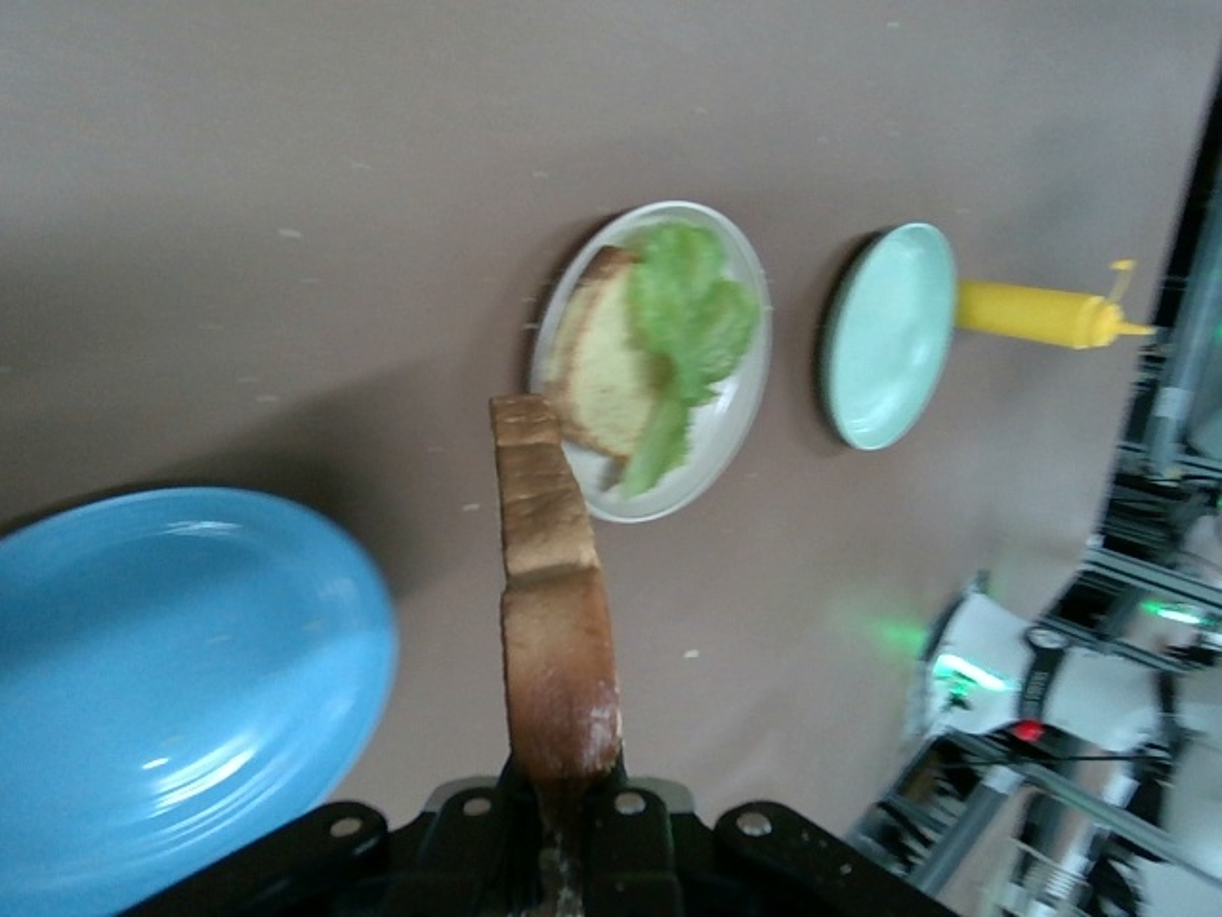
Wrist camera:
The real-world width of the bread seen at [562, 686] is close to 19 mm.
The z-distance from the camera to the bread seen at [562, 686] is 124 mm.
